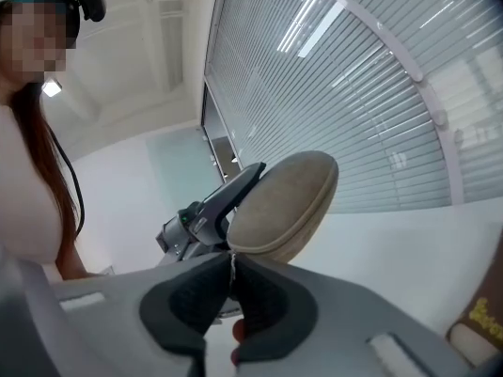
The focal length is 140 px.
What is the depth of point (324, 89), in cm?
36.8
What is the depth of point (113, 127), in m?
1.998
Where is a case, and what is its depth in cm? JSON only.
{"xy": [285, 207], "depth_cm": 11.0}
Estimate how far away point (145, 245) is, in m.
1.642
